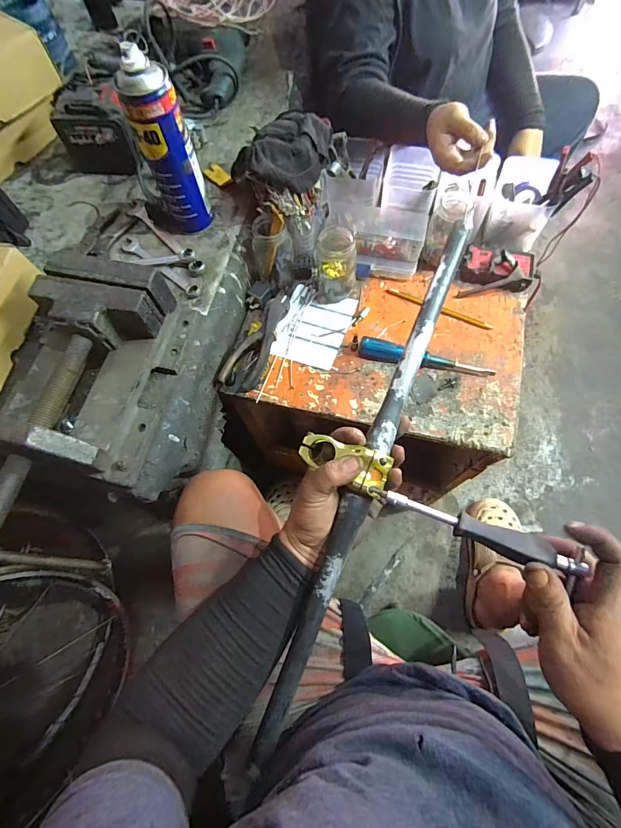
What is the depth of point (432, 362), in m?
0.575
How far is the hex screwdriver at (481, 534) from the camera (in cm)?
35.8
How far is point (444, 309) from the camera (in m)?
0.628
